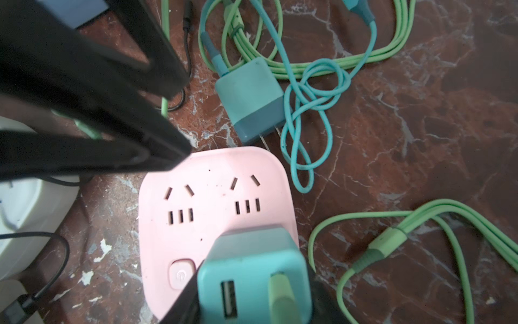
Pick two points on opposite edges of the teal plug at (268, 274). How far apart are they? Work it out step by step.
True size ≈ 4.0 cm
Edges: (197, 274), (308, 274)
Size in pixels = 308 - 197 = 111 px
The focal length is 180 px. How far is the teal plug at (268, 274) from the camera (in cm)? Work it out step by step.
Distance from the camera = focal length × true size / size in pixels = 180 × 4.0 / 111 = 6.5 cm
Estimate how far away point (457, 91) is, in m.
0.15
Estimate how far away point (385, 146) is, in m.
0.15
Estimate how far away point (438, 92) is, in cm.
15.0
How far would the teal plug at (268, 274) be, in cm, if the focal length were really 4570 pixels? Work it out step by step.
Distance from the camera = focal length × true size / size in pixels = 4570 × 4.0 / 111 = 164.7 cm
